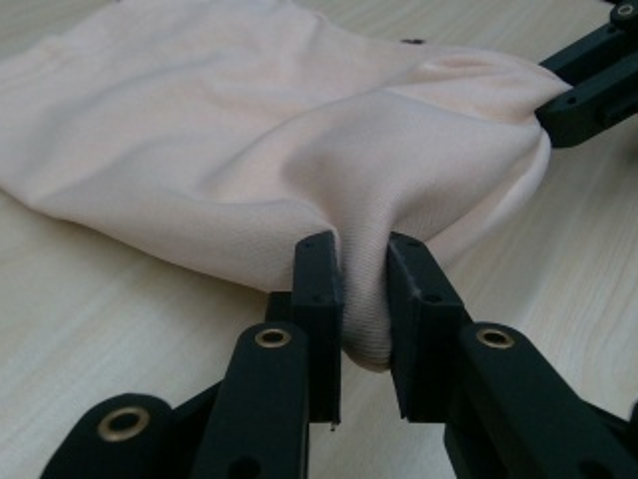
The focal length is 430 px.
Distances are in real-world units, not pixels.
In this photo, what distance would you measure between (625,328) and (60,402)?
0.638ft

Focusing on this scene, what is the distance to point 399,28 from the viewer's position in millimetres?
284

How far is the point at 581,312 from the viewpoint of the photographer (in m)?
0.16

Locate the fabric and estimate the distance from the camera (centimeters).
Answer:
(256, 150), 15.1 centimeters

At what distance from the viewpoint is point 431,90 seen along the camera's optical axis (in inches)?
6.62

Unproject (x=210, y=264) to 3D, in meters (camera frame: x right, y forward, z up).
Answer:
(-0.030, 0.121, -0.007)

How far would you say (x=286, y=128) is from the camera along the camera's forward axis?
0.508 feet

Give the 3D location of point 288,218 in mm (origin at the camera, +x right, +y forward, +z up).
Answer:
(-8, 113, 5)

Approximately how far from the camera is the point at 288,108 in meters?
0.20

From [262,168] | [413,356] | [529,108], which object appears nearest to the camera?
[413,356]

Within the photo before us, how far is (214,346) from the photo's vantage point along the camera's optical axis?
5.66 inches

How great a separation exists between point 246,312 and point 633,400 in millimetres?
133

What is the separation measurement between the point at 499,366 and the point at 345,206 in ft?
0.21

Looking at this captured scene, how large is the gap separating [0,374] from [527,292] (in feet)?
0.60

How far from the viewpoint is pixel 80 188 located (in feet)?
0.54

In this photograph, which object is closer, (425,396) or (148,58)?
(425,396)

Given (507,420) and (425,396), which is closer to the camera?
(507,420)

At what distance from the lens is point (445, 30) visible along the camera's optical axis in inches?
11.31
